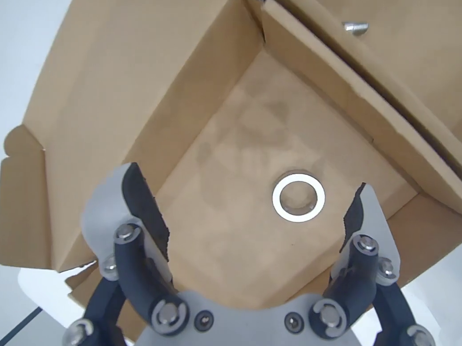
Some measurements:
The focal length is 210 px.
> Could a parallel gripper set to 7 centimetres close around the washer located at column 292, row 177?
yes
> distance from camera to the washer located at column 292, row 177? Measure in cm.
19.9 centimetres
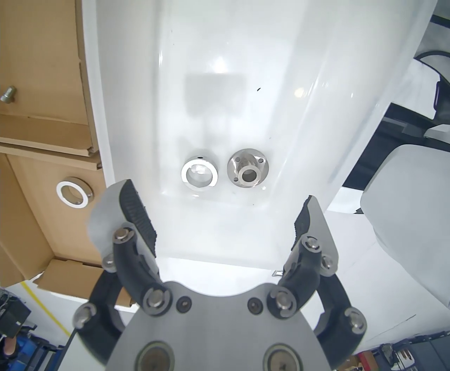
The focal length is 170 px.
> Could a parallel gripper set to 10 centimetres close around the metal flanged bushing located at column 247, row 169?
yes
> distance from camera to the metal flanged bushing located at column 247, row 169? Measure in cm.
21.0 centimetres
